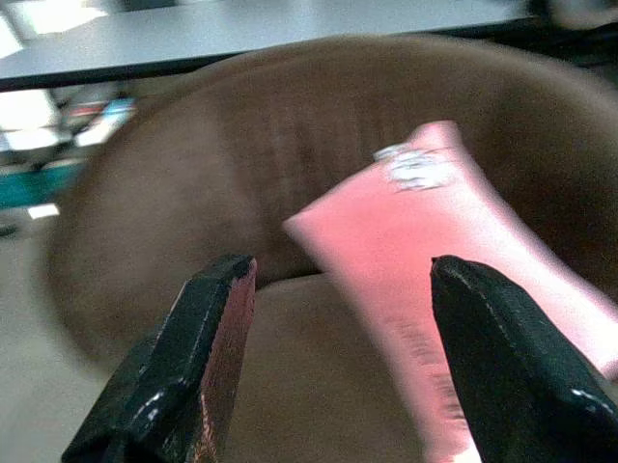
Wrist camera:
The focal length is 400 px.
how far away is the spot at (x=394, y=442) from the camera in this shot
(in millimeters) 448 millimeters
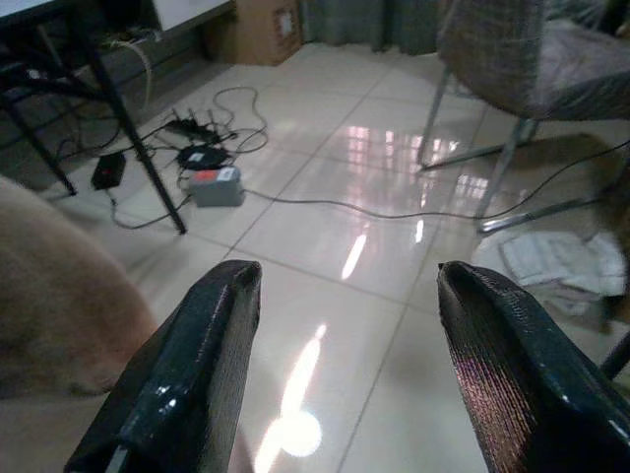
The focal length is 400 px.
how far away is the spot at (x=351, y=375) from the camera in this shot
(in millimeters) 897 millimeters
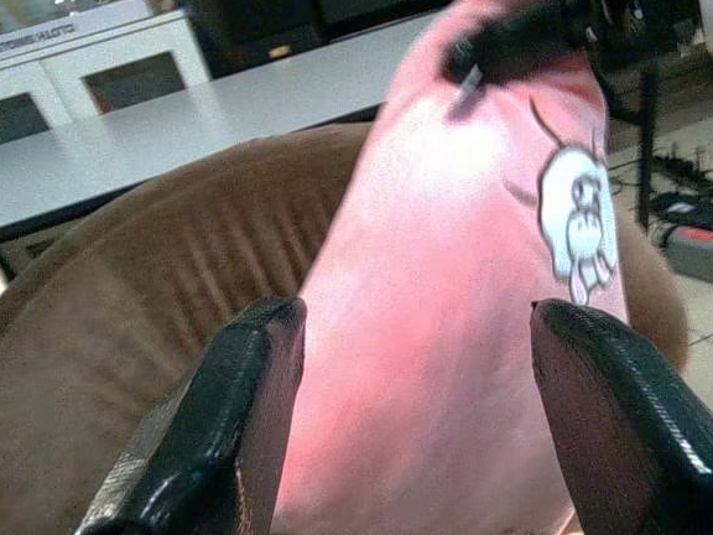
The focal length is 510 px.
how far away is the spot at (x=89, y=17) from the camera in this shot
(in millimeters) 1237 millimeters
